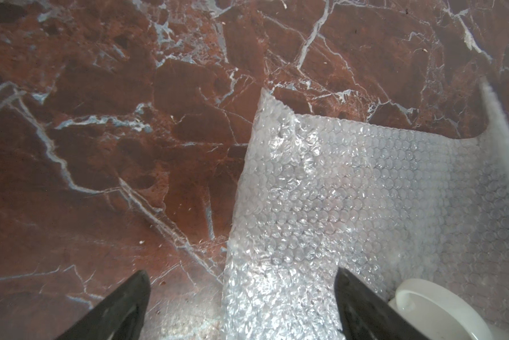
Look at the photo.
The distance from the fingertips to the bubble wrap at (387, 203) is 7.3 in.
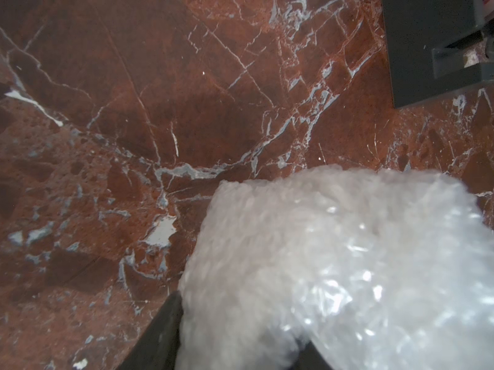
The distance from the fingertips to the bubble wrap at (391, 267) is 2.6 in.
